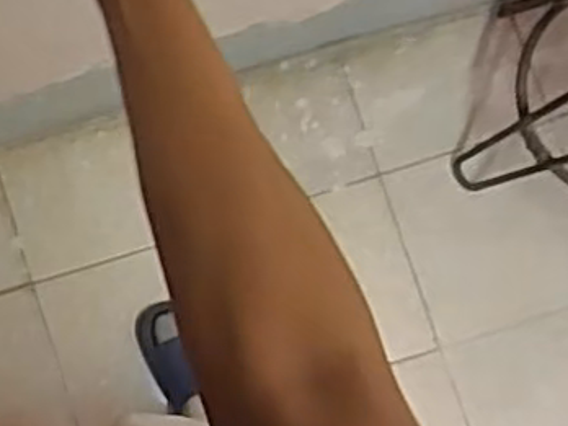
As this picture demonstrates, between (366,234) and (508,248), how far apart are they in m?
0.21

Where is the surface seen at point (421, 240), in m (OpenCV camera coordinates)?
(0.208, 0.047, 1.663)

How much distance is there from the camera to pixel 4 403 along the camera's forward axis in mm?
1510

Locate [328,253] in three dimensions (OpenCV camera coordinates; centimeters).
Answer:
(1.8, 1.9, 45.8)

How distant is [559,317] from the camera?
164.3 cm

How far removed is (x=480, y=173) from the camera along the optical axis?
5.720ft

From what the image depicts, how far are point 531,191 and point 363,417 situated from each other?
1.29 meters

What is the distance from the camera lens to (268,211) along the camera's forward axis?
46.2 cm

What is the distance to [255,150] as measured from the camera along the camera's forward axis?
0.47 m

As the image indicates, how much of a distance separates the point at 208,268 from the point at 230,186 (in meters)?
0.04

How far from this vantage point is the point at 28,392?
1505 millimetres

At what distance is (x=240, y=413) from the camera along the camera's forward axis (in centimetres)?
41.8

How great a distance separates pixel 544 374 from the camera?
1602 mm

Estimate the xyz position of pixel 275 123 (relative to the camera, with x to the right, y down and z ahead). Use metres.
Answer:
(-0.021, -0.140, 1.570)

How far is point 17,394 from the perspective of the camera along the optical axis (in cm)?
150.8

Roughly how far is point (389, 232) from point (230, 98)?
1223 mm

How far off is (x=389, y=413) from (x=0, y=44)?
2.831 feet
